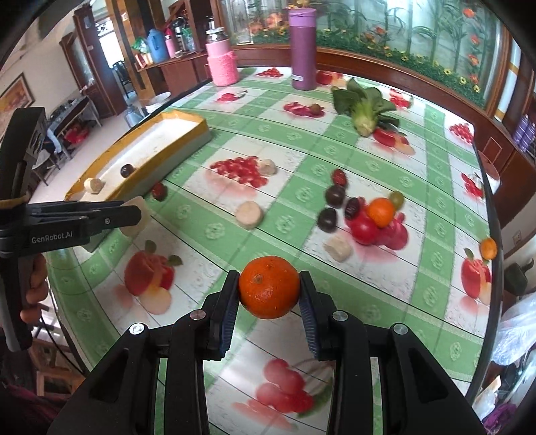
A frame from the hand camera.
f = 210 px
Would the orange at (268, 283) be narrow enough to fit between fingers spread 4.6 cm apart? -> Yes.
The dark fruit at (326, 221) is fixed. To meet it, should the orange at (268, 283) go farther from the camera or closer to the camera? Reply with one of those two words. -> Farther.
